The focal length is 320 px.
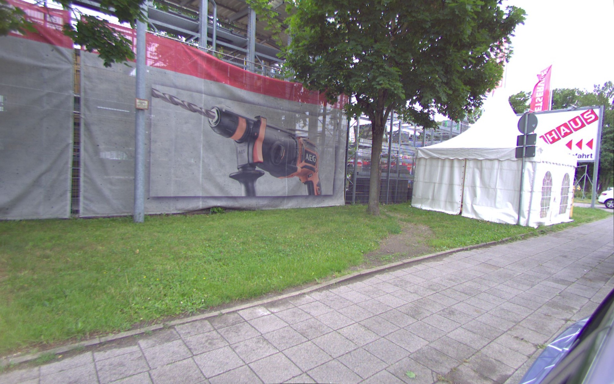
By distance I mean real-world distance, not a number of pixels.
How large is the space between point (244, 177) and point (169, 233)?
11.1 feet

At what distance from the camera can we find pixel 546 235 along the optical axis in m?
8.53

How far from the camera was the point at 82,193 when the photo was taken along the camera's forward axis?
6656 millimetres

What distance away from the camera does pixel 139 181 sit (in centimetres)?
673

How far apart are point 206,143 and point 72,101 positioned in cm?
287

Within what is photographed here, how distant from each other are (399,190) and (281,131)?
710cm

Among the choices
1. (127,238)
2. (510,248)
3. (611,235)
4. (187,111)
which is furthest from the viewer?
(611,235)

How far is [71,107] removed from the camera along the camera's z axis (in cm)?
643

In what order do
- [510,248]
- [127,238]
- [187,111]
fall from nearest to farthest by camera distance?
1. [127,238]
2. [510,248]
3. [187,111]

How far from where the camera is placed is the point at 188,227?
635 cm

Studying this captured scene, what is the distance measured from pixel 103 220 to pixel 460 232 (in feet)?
26.0

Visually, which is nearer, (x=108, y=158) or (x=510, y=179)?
(x=108, y=158)

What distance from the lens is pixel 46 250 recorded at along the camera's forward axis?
4.41 metres

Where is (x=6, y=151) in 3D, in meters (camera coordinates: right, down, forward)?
(-5.49, -0.65, 5.87)

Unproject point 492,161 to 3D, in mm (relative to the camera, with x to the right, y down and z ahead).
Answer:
(6181, -849, 10329)

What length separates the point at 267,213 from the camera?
338 inches

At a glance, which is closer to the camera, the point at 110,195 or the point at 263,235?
the point at 263,235

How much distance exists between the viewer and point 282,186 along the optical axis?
9.74m

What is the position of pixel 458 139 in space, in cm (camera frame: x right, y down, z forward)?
(575, -175, 1176)

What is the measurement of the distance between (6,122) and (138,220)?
285 centimetres

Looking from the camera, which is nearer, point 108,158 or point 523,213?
point 108,158

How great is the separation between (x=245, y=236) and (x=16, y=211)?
4387 millimetres

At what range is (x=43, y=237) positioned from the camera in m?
4.83
